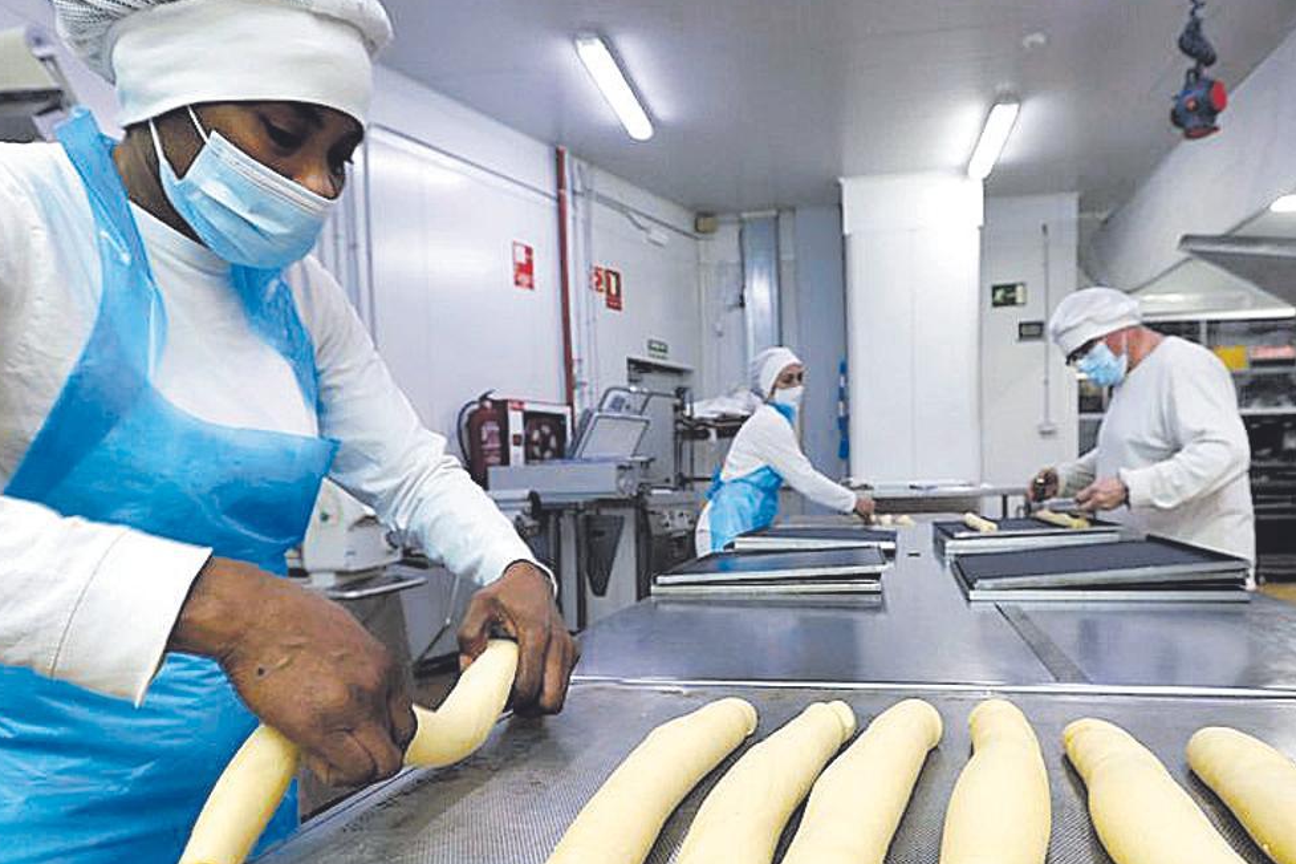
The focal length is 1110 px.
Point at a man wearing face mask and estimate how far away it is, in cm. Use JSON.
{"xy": [1154, 430], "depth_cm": 261.8}
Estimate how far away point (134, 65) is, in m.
0.962
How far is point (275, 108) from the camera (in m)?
0.972
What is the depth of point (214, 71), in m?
0.947
